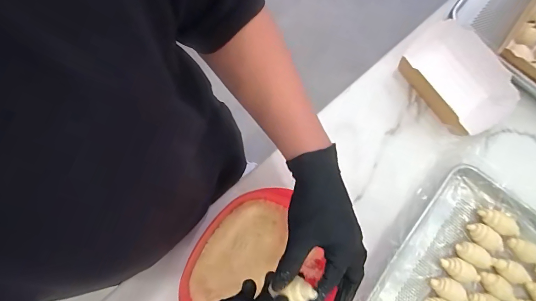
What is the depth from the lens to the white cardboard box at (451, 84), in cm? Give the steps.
Edges: (423, 33), (500, 121)
Actual size across the view ≈ 19.8 cm
Size in the image = sqrt((500 - 423)^2 + (121 - 33)^2) = 117 px
Focal length ≈ 340 px
Depth = focal length * actual size / size in the image = 340 * 19.8 / 117 = 57.5 cm
